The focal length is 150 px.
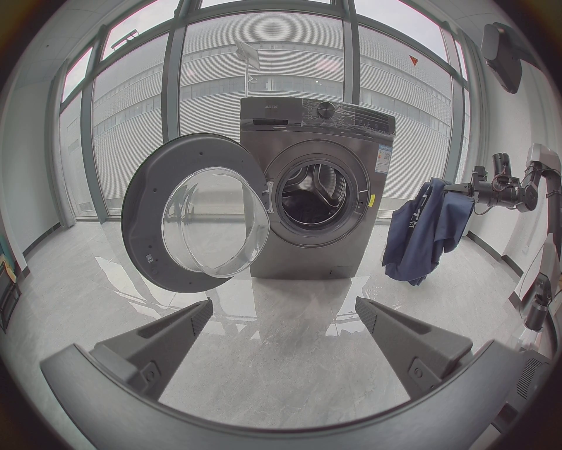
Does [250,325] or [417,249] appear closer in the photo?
[417,249]

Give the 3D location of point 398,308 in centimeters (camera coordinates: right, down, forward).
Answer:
(61.0, 43.5, 60.3)

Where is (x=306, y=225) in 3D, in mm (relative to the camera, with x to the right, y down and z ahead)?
(121, 3, 711)

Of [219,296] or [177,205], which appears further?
[219,296]

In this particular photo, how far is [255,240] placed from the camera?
0.457 m

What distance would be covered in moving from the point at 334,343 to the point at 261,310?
0.346 metres

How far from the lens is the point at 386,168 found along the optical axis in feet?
1.689

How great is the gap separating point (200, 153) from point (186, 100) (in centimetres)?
126.9

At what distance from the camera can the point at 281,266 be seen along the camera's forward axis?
751 mm

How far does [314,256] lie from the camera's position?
71.9cm

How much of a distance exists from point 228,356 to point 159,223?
0.528 meters

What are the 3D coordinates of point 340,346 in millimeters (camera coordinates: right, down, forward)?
(238, 486, 483)

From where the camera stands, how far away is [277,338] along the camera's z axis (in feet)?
1.719

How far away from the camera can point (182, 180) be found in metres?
0.287

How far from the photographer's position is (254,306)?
2.147 ft

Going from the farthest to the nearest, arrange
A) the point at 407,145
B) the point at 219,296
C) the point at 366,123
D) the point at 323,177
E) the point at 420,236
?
1. the point at 407,145
2. the point at 323,177
3. the point at 219,296
4. the point at 366,123
5. the point at 420,236

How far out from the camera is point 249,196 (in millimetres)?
418

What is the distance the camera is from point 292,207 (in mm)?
889

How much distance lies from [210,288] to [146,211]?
11.76 inches

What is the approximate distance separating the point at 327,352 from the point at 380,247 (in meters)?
0.946

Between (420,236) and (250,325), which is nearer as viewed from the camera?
(420,236)

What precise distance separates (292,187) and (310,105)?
46.7 centimetres

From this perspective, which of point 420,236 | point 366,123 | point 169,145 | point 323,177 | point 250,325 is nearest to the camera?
point 169,145
